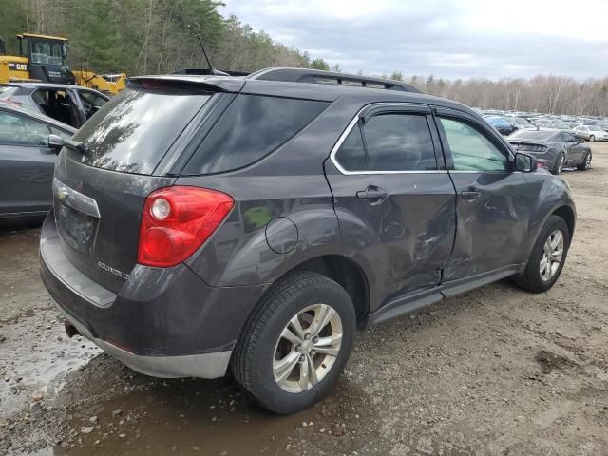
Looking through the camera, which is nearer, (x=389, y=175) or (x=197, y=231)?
(x=197, y=231)

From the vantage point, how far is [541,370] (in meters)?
3.38

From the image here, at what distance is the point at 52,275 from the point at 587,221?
8842 mm

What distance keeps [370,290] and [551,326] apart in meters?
2.07

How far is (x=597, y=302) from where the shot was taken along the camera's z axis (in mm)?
4695

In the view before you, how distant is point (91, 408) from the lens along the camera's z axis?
2711 millimetres

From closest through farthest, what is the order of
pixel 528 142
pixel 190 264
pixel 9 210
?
pixel 190 264 → pixel 9 210 → pixel 528 142

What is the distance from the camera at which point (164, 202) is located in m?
2.18

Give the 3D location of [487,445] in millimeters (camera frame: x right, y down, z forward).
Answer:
(973, 1149, 2596)

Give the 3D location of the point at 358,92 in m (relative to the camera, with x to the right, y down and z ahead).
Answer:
(0.33, -0.82, 2.99)

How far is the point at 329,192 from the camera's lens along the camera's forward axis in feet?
8.61

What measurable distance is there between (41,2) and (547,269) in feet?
194

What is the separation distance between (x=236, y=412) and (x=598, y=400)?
2.24 meters

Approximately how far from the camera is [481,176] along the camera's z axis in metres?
3.69

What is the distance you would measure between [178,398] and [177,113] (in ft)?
5.29

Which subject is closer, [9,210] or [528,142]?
[9,210]

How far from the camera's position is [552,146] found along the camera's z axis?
55.0 feet

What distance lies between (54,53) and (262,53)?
5233 cm

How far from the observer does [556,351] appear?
3.67 meters

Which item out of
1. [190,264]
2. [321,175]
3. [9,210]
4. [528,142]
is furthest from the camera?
[528,142]

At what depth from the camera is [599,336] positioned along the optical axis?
3.97 m

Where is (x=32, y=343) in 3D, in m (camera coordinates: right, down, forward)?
(-1.88, 0.80, 3.40)

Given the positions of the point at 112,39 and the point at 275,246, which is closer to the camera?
the point at 275,246
